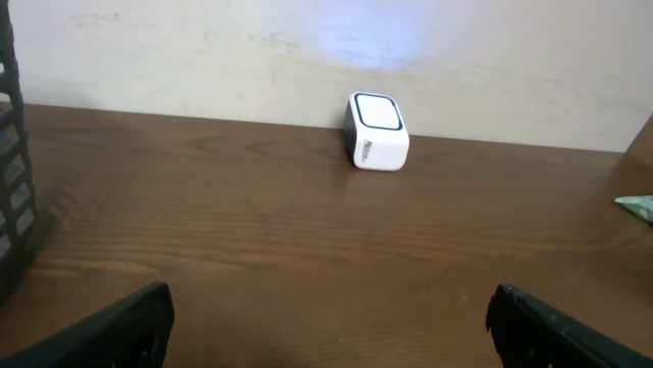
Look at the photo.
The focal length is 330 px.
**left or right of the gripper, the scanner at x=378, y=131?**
Right.

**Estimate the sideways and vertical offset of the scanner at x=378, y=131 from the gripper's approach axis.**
Right 73 mm, then down 76 mm.

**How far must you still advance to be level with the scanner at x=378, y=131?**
414 mm.

